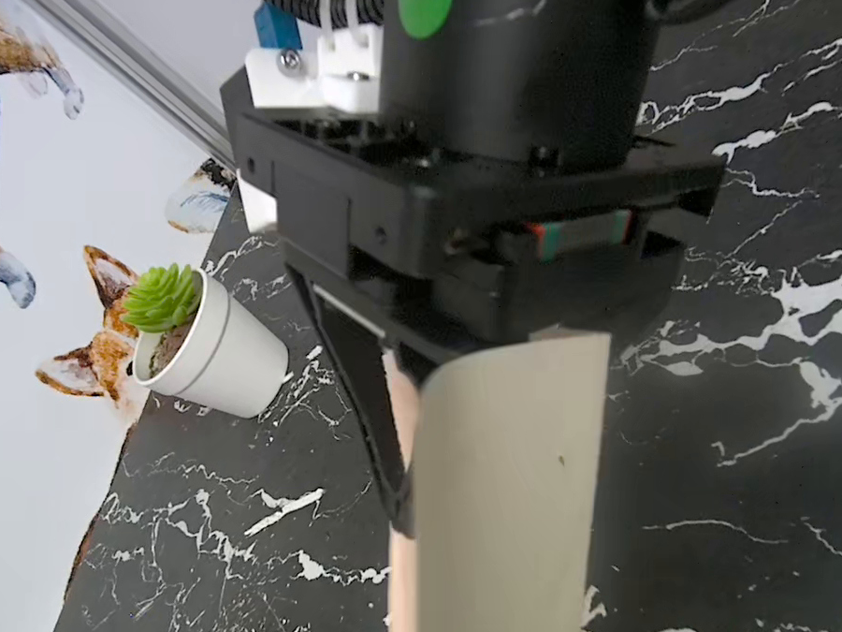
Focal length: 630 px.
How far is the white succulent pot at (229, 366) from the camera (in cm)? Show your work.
True size ≈ 7.7 cm
Edge pixels: (179, 396), (255, 316)
Size in the image = √((255 − 179)² + (396 − 316)²) = 110 px
Distance = focal length × true size / size in the image = 630 × 7.7 / 110 = 44.1 cm
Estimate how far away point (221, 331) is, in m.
0.45
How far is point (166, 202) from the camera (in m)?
0.71
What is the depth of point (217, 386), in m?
0.46
